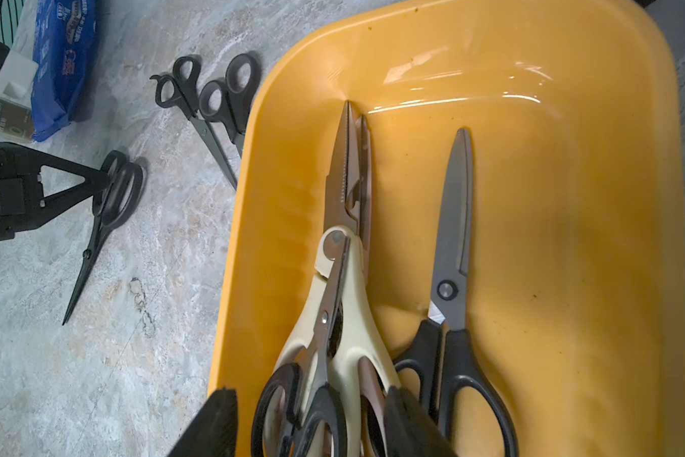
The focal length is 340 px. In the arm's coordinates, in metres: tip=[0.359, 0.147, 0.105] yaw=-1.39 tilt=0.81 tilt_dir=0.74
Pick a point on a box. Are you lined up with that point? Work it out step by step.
Box: pixel (597, 229)
Spot straight below the gripper: (376, 362)
Offset right in the image ≈ 0.087 m
Offset up in the image ≈ 0.053 m
Image right, in the arm's axes = (cos(yaw), sin(yaw)) = (cos(-1.39), sin(-1.39)) = (0.180, -0.984)
Image up, in the arm's axes = (-sin(yaw), cos(yaw)) = (0.984, 0.180)
Move = offset right × image right + offset up × image up = 0.087 × (0.180, -0.984) + 0.053 × (0.984, 0.180) = (0.068, -0.076) m
Goal = tip + move = (0.359, 0.147) + (0.068, -0.076) = (0.427, 0.071) m
Length of the move = √(0.068² + (-0.076)²) = 0.102 m
Lined up (within 0.02 m)? 0.102 ≥ 0.02, so no
